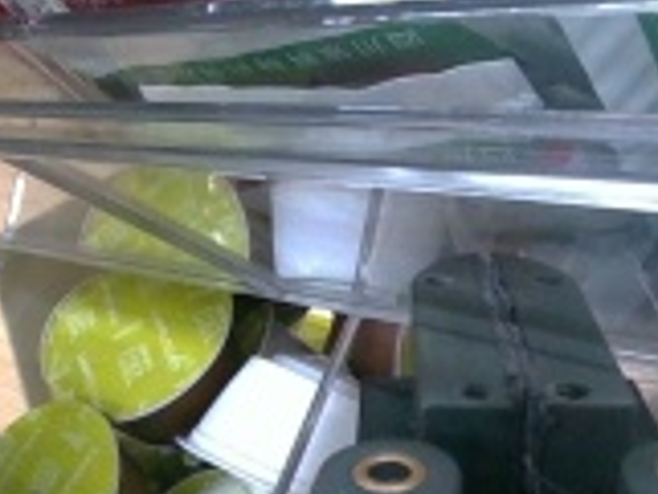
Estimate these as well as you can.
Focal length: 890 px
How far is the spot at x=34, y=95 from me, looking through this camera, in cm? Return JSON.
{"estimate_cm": 14.2}
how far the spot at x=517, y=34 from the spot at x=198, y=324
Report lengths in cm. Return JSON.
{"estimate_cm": 16.3}
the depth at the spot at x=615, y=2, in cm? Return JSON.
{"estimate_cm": 7.6}
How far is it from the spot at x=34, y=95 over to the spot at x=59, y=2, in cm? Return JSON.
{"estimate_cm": 1.6}
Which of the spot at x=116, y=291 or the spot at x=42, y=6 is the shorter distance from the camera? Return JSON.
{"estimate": "spot at x=42, y=6"}
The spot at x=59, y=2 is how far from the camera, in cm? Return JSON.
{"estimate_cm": 13.3}
